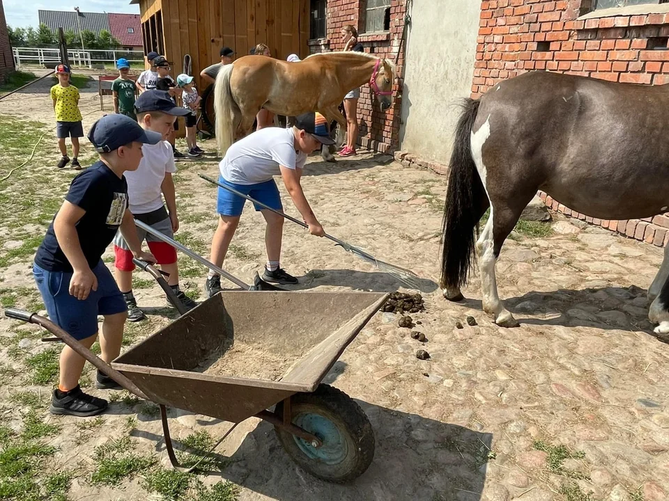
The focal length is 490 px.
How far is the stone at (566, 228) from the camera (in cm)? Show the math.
Endpoints: (552, 228), (579, 228)
Actual size ≈ 31.8 cm
Size in pixels = 579 - 552 = 27 px
Depth = focal length · actual size / size in pixels = 490 · 31.8 / 27 = 577.1 cm
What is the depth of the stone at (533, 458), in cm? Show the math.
Endpoints: (516, 459), (546, 459)
Actual size ≈ 14.5 cm
Size in pixels = 546 - 516 = 30 px
Depth = focal length · actual size / size in pixels = 490 · 14.5 / 30 = 236.8 cm
